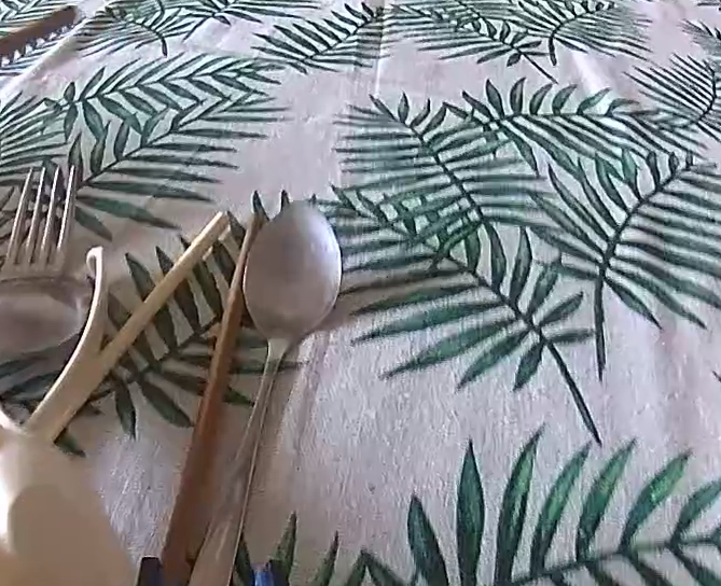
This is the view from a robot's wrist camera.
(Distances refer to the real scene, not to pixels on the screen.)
* **dist point (372, 515) to point (165, 365):** 7.5 cm
* **camera range to point (338, 28):** 36.3 cm
* **shallower of point (356, 199) and point (332, 437):** point (332, 437)
* **distance from camera to point (165, 365):** 18.4 cm
* **more distant of point (372, 515) / point (718, 382):** point (718, 382)
* **range to point (302, 454):** 16.3 cm
* **spatial distance point (338, 28) to point (332, 437):** 27.3 cm
